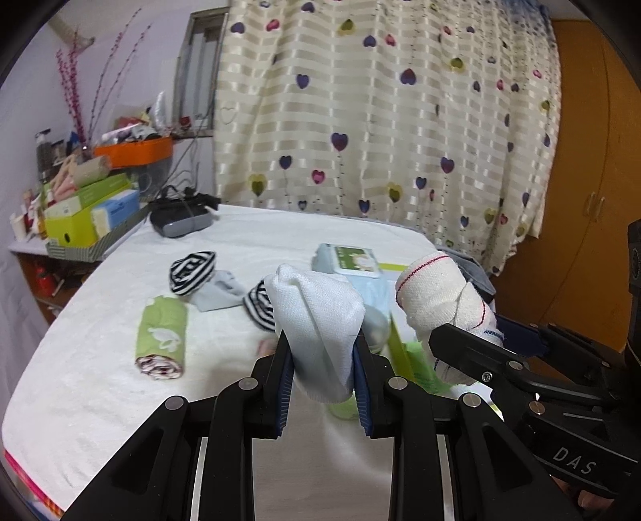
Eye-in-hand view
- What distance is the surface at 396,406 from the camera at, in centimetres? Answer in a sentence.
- The surface at 396,406 lies at roughly 6.9 centimetres from the camera.
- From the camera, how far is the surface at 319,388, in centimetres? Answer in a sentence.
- The depth of the surface at 319,388 is 10.0 centimetres.
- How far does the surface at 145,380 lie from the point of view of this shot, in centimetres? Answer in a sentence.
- The surface at 145,380 lies at roughly 20.6 centimetres from the camera.
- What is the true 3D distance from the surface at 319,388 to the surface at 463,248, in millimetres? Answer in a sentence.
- Between the surface at 319,388 and the surface at 463,248, the distance is 1048 millimetres.
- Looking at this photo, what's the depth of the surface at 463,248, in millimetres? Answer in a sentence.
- The camera sees the surface at 463,248 at a depth of 933 millimetres.
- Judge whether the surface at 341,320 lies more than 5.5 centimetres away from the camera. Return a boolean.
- True
